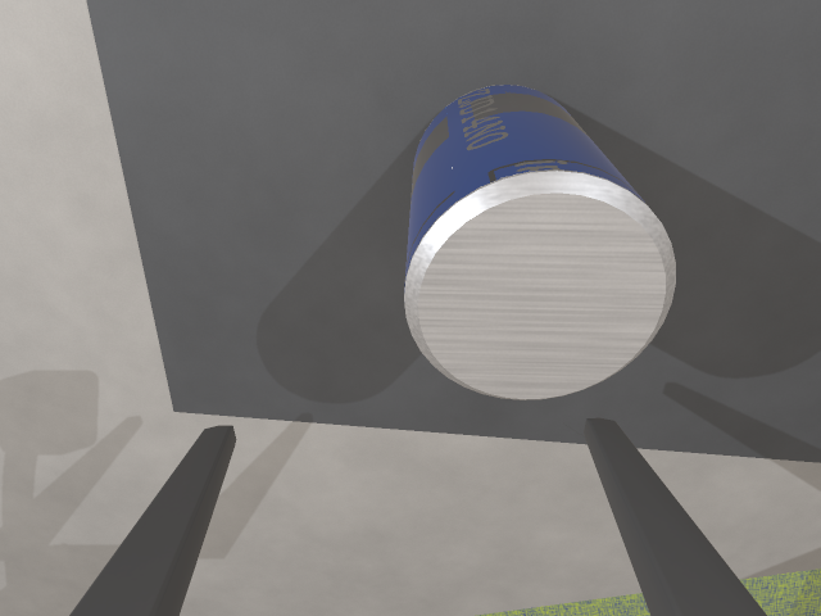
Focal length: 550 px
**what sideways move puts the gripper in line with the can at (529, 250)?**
3.1 centimeters to the right.

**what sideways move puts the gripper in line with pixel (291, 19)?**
4.4 centimeters to the left.

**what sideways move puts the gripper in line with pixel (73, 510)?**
23.3 centimeters to the left.

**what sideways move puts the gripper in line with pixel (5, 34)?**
15.8 centimeters to the left.

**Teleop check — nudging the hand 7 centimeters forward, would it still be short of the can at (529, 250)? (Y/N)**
N.

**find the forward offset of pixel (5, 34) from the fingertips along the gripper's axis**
Roughly 14.8 centimeters.

